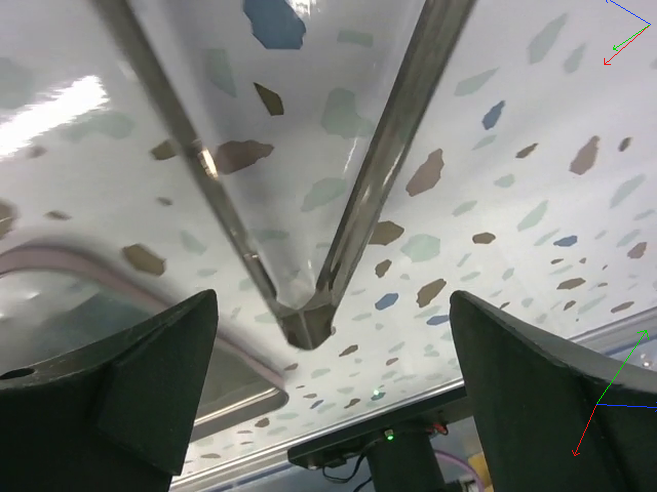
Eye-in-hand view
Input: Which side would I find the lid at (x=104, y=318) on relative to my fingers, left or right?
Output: Left
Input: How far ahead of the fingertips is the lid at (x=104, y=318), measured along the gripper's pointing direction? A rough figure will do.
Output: Roughly 0.01 meters
